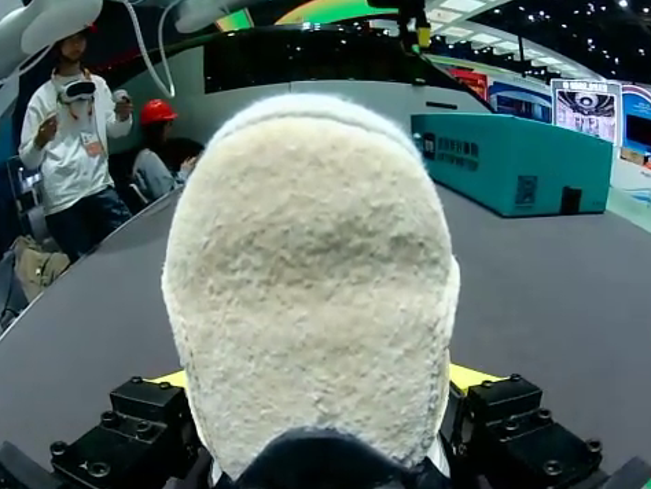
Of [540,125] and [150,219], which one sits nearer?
[540,125]

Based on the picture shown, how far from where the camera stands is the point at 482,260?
24.1 centimetres

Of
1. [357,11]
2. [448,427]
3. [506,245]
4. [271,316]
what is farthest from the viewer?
[357,11]

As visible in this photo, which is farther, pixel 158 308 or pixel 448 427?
pixel 158 308

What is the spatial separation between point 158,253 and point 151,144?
1667 mm

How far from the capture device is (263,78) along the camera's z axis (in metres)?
2.184

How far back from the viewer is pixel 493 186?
1.183ft

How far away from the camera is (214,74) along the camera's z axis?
2104mm

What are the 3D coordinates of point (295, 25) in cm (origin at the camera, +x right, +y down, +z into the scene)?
(-26.3, -196.9, 206.3)

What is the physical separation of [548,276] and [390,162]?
0.803 ft

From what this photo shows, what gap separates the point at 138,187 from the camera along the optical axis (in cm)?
148.2

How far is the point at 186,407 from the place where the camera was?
7.3 centimetres

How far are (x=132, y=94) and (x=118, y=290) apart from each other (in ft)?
9.312

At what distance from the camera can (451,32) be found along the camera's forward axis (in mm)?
3850

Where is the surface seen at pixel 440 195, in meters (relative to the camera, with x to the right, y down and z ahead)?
(0.187, -0.082, 0.449)

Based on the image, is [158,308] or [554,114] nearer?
[158,308]

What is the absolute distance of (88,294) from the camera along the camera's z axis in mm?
233

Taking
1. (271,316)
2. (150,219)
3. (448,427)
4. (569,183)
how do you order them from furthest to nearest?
(150,219) > (569,183) > (448,427) > (271,316)

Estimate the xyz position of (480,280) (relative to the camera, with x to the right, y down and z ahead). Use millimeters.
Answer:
(125, 28, 211)

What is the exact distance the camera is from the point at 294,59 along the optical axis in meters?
2.165

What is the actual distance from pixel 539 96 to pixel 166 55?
6.232 m

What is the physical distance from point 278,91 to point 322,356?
258.2 centimetres

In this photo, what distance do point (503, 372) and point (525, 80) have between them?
6.483m
